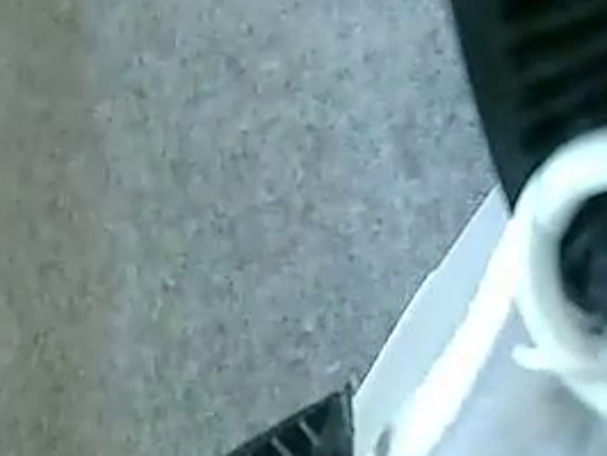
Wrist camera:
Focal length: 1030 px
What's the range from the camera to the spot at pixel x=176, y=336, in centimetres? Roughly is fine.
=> 44 centimetres
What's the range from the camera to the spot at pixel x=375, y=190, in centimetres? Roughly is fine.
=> 36 centimetres
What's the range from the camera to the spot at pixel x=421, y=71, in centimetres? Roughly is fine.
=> 35 centimetres
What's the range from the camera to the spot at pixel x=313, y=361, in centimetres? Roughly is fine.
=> 37 centimetres
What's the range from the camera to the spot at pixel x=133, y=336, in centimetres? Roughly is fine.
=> 46 centimetres
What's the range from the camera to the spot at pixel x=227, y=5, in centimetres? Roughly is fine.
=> 43 centimetres
